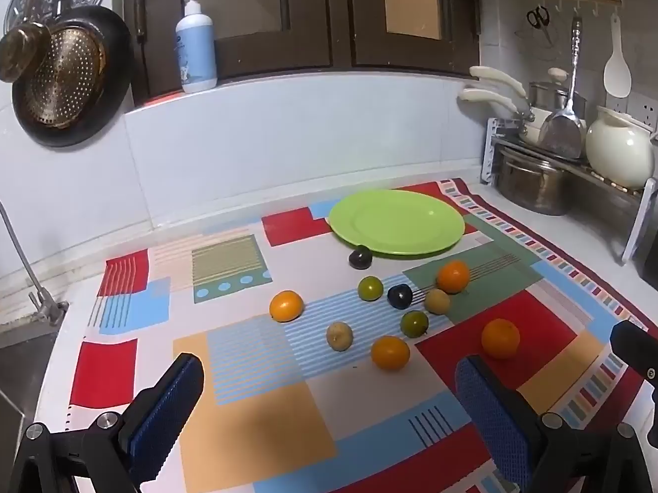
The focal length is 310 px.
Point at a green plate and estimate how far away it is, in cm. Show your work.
Location: (395, 222)
Edge pixels: (328, 218), (464, 226)
Apparent span = √((464 − 328)² + (226 − 218)²) = 136 px
Actual span ≈ 21.6 cm
Depth = focal length × actual span ÷ apparent span = 310 × 21.6 ÷ 136 = 49.2 cm
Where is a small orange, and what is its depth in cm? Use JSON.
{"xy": [500, 339], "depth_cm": 24.7}
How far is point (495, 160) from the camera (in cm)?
60.2
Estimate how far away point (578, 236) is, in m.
0.445
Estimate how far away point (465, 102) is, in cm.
54.1
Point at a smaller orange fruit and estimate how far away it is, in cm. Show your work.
Location: (287, 305)
Edge pixels: (270, 314), (301, 298)
Apparent span = √((301 − 270)² + (314 − 298)²) = 35 px
Actual span ≈ 3.7 cm
Depth = focal length × actual span ÷ apparent span = 310 × 3.7 ÷ 35 = 32.8 cm
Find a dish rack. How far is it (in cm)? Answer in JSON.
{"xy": [502, 132], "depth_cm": 56.7}
